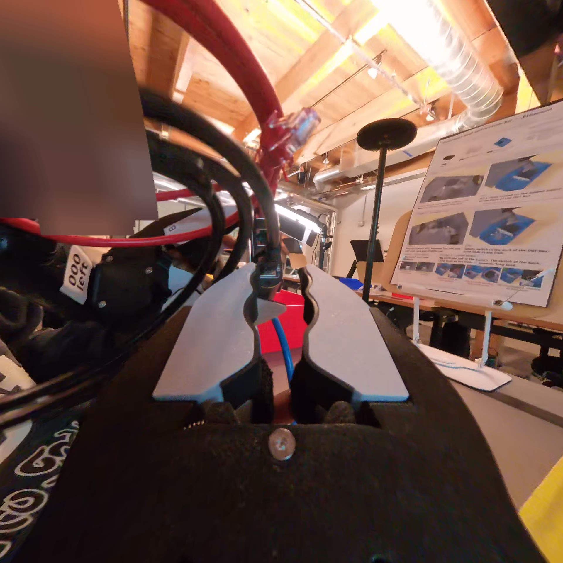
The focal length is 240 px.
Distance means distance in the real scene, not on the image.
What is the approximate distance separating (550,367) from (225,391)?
6.989 ft

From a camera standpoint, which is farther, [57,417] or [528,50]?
[528,50]

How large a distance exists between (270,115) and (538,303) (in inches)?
21.97

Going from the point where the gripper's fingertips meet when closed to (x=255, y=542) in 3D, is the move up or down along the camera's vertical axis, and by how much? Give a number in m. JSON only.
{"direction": "down", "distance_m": 0.050}

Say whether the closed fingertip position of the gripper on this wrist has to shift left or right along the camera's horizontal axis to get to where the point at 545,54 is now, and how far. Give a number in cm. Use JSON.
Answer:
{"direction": "right", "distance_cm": 200.4}

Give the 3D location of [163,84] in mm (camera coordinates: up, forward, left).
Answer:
(3033, 3633, 1820)

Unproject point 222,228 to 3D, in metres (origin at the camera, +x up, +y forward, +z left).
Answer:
(0.029, 0.127, 0.032)

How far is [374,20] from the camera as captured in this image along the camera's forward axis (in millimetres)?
2030

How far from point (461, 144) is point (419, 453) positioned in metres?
0.81

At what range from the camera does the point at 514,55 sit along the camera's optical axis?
149.7cm

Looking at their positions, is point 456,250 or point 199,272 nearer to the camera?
point 199,272

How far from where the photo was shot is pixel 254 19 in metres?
2.53

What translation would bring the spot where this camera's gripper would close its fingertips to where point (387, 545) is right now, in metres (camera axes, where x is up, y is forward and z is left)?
(-0.051, -0.107, -0.017)

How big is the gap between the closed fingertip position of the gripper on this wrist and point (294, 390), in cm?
11.2

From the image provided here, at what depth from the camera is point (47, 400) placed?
107 mm

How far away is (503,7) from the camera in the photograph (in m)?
1.33

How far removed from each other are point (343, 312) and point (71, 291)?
18.1cm

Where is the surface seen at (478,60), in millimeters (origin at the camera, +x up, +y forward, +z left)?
(1853, 1983, -1656)

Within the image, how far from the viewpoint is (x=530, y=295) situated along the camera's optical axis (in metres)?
0.42

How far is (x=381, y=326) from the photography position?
0.281 ft

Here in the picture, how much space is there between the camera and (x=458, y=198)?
0.56 metres

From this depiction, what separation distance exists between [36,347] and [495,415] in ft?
2.01

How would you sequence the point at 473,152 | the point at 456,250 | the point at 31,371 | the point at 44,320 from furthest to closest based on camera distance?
the point at 473,152 → the point at 456,250 → the point at 44,320 → the point at 31,371

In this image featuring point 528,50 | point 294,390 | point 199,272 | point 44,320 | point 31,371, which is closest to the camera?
point 199,272

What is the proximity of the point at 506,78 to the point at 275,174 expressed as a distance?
396.3cm

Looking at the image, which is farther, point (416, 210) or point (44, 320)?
point (416, 210)

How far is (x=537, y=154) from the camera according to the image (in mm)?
473
